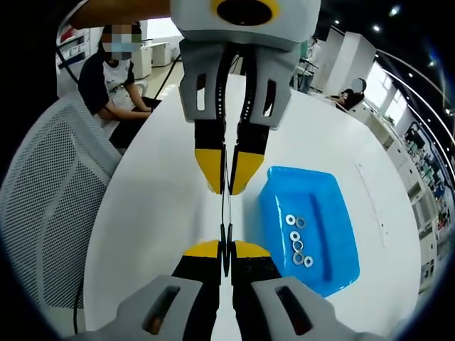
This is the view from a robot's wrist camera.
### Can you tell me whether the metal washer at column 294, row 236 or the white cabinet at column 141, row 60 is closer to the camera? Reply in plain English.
Going with the metal washer.

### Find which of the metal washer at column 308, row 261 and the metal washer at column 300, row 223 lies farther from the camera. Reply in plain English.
The metal washer at column 300, row 223 is further.

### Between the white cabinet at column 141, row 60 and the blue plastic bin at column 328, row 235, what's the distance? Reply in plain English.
Around 361.7 centimetres.

